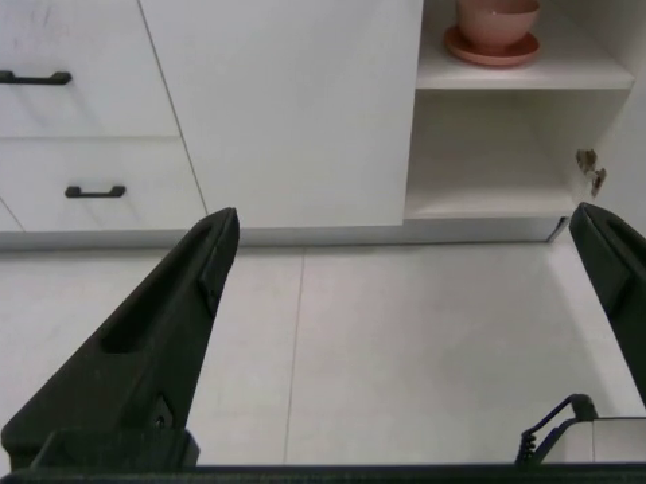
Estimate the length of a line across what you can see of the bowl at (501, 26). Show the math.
Physical size ≈ 12.3 cm
Endpoints: (459, 26), (532, 26)
Size in the image = 532 - 459 = 73 px
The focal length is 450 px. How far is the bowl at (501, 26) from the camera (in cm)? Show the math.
Distance from the camera = focal length · physical size / size in the image = 450 · 12.3 / 73 = 75.8 cm
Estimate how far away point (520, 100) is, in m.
1.17
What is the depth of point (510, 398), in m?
0.78
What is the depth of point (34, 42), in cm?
63.6
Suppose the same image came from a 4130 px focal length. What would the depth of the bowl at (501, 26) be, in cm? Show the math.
Distance from the camera = focal length · physical size / size in the image = 4130 · 12.3 / 73 = 695.9 cm
